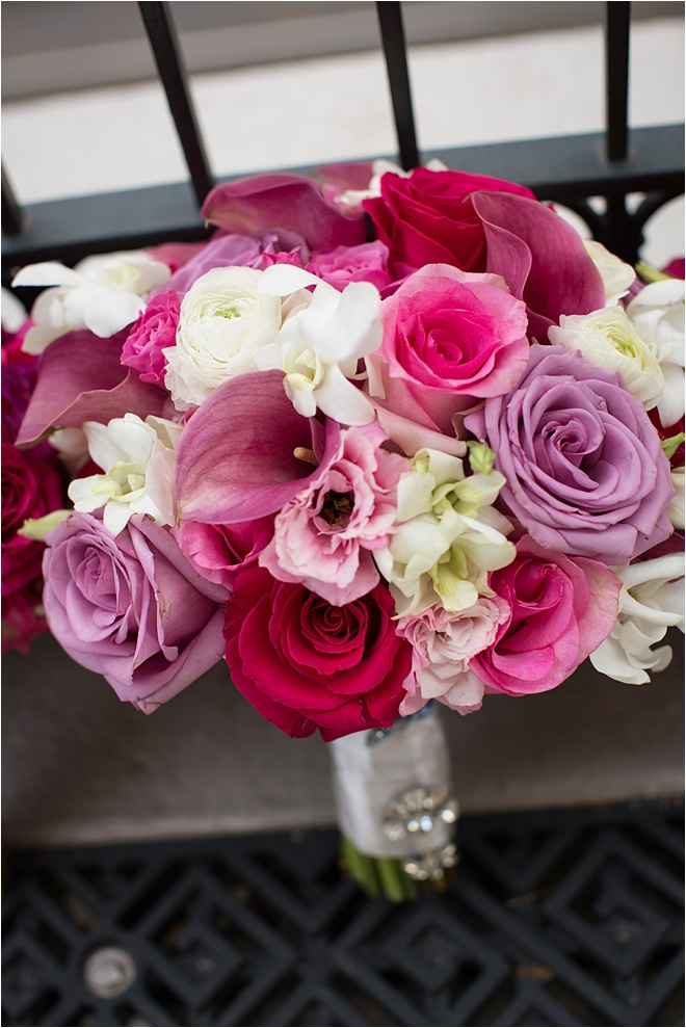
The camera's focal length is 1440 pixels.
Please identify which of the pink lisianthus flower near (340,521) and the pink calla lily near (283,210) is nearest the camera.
pink lisianthus flower
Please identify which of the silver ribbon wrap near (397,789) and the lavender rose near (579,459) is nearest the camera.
lavender rose
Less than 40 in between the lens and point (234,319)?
yep
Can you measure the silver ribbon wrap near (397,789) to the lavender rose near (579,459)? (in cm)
24
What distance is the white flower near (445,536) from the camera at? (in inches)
19
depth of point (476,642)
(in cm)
50
